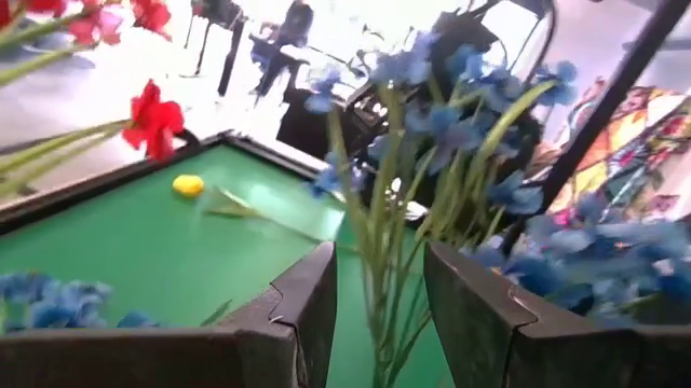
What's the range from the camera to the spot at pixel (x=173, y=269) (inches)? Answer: Around 16.8 in.
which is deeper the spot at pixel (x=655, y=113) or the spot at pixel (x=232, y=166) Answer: That's the spot at pixel (x=655, y=113).
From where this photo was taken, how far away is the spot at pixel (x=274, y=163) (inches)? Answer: Close to 33.0 in.
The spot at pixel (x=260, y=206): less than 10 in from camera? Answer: No
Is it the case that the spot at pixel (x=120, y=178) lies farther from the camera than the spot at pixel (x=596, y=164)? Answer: No
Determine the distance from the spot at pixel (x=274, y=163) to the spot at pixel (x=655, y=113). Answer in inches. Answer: Looks like 109.8 in.
